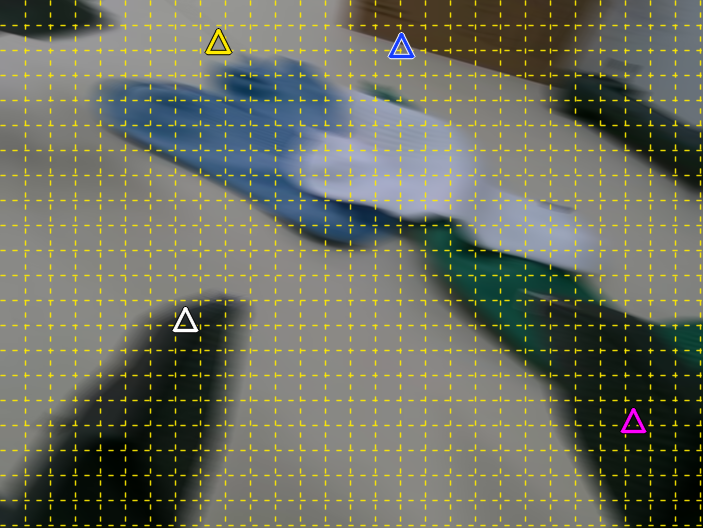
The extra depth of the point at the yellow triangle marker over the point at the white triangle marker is 32 centimeters.
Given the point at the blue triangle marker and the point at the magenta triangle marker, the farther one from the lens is the point at the blue triangle marker.
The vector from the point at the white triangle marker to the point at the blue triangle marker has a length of 51 centimeters.
